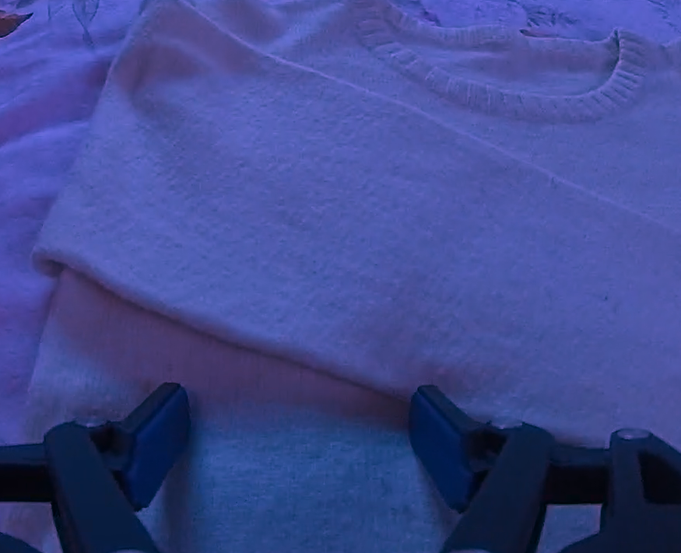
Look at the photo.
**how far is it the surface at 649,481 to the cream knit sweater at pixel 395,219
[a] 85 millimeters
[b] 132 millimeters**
[b] 132 millimeters

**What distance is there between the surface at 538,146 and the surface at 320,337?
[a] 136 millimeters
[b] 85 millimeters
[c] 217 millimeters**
[a] 136 millimeters

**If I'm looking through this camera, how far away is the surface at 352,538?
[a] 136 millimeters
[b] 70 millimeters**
[a] 136 millimeters

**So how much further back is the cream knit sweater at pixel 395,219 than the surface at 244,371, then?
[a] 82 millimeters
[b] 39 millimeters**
[b] 39 millimeters

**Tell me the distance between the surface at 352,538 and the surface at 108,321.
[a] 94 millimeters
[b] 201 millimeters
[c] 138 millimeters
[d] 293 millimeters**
[a] 94 millimeters

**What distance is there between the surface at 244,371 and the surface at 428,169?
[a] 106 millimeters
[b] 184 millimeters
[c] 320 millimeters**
[a] 106 millimeters

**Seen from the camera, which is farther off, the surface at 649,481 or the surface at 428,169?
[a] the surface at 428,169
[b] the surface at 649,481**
[a] the surface at 428,169

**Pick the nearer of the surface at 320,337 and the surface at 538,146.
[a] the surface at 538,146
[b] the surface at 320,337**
[b] the surface at 320,337

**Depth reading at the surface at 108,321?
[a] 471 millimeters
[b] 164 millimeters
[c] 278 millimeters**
[b] 164 millimeters

